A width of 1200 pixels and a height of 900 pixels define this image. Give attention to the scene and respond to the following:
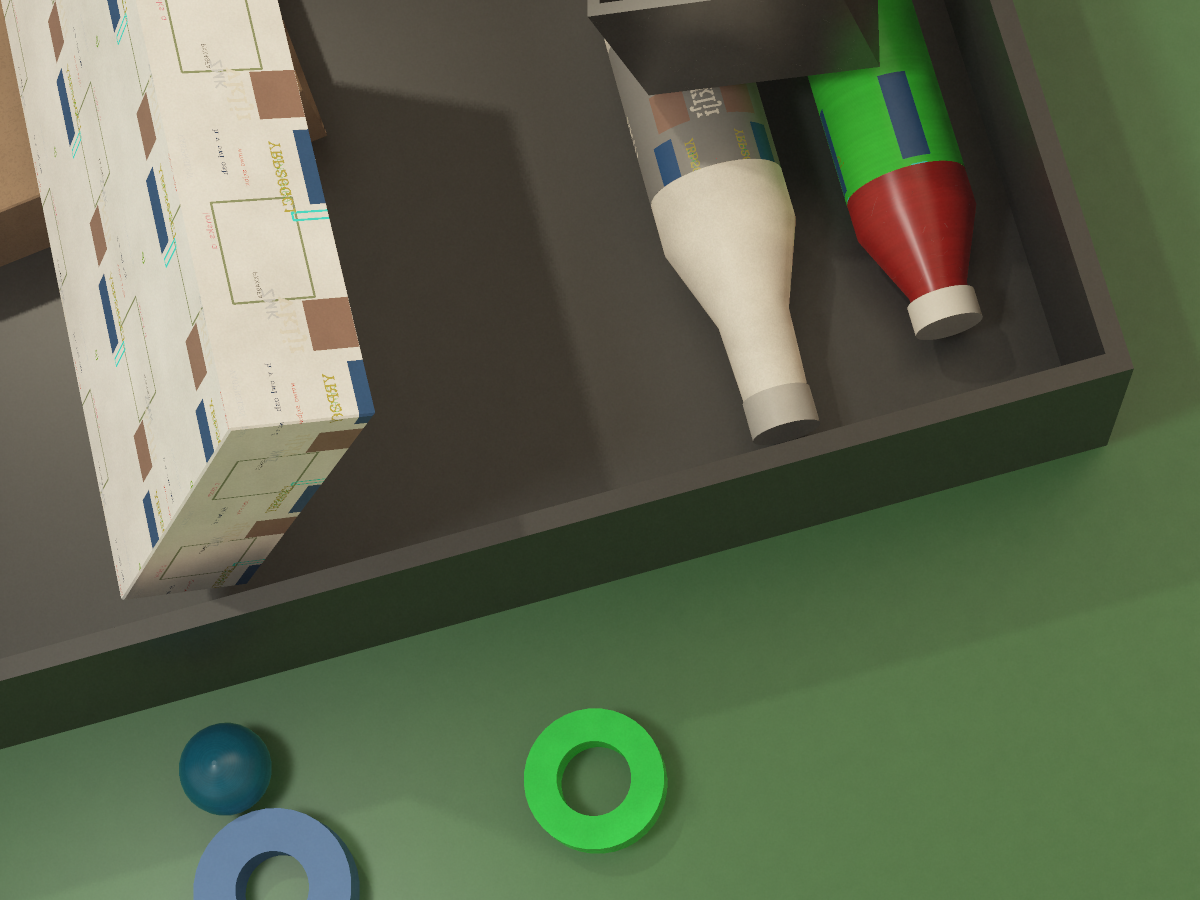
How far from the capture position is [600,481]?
1145mm

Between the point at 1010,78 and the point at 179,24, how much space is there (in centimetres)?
34.2

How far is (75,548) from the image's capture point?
1162mm

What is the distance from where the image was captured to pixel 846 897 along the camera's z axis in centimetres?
109.2

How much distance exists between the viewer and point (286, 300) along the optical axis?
92.6cm

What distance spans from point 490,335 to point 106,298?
20.0 centimetres

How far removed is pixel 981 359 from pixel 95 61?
0.41m

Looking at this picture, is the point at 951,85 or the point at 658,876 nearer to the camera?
the point at 658,876

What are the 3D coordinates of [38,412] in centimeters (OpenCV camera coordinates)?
(-25.7, -1.7, 118.0)

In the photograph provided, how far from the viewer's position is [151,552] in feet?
3.32

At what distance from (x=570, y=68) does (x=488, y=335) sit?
134mm

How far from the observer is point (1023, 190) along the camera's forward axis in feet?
3.63

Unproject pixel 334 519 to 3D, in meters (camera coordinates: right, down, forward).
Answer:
(-0.119, 0.031, 1.153)

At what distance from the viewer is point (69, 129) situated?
105.8cm

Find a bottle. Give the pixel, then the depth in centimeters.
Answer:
(904,173), 111.0 centimeters

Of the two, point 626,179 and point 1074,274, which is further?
point 626,179

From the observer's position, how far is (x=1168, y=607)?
3.637 ft

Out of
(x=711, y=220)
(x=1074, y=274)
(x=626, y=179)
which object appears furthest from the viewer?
(x=626, y=179)
